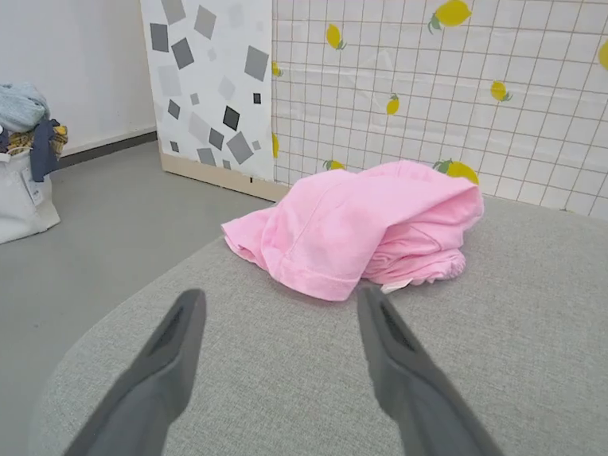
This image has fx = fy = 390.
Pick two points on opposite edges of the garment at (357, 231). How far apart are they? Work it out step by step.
Real size ≈ 22.3 cm
Endpoints: (233, 252), (483, 211)
Apparent size = √((483 - 233)² + (252 - 211)²) = 253 px
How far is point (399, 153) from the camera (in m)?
1.008
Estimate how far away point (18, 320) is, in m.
0.885
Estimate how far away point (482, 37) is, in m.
0.799
